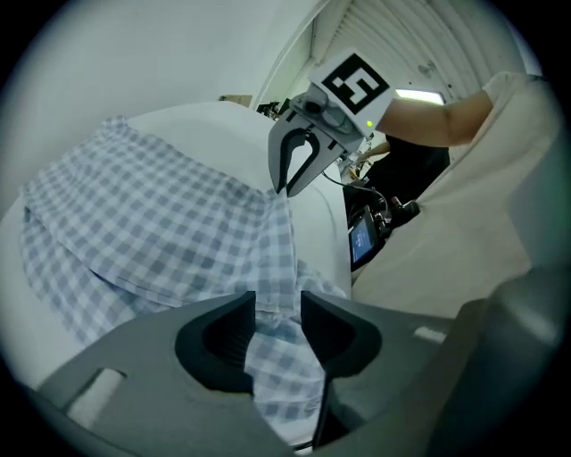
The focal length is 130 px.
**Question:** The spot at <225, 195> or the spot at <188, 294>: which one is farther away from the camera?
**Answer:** spot at <225, 195>

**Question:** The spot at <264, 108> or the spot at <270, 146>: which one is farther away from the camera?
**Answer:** spot at <264, 108>

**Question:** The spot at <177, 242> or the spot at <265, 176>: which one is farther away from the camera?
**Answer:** spot at <265, 176>

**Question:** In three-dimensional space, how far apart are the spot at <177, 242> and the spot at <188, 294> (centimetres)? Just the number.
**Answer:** 5.3

